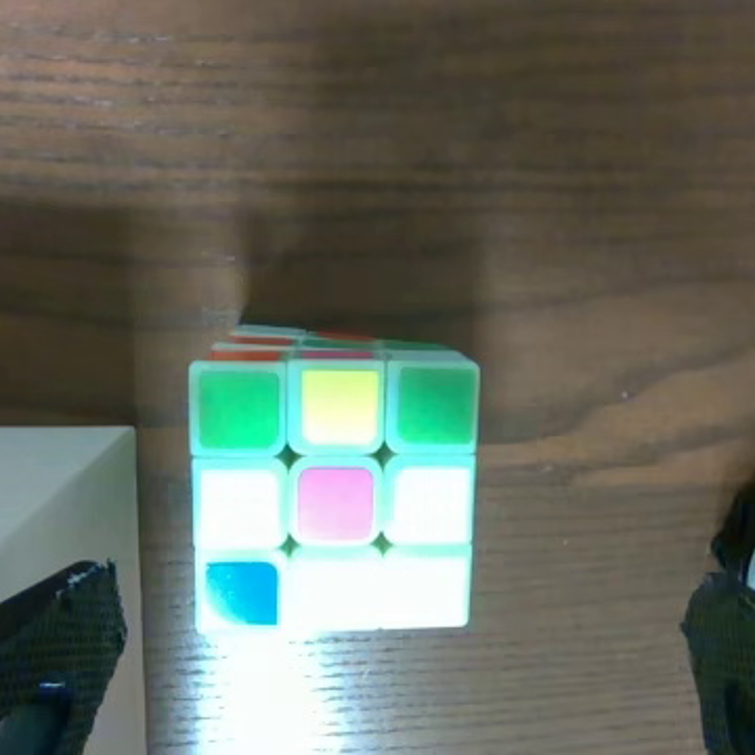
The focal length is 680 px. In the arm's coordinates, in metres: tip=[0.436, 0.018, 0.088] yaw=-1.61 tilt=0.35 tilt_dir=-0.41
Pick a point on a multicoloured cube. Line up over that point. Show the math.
Multicoloured cube: at (330, 412)
Going straight down, the gripper lands at: (370, 530)
Offset right in the picture ≈ -0.008 m
Offset up in the picture ≈ 0.025 m
Picture right, in the arm's axes = (cos(yaw), sin(yaw)) = (cos(-1.61), sin(-1.61)) = (-0.039, -0.999)
Picture up, in the arm's axes = (-sin(yaw), cos(yaw)) = (0.999, -0.039)
Move = offset right × picture right + offset up × picture up = -0.008 × (-0.039, -0.999) + 0.025 × (0.999, -0.039) = (0.025, 0.007) m
New position = tip + move = (0.436, 0.018) + (0.025, 0.007) = (0.461, 0.025) m
Length of the move = √(0.025² + 0.007²) = 0.026 m
Already lined up (within 0.02 m)? 0.026 ≥ 0.02, so no
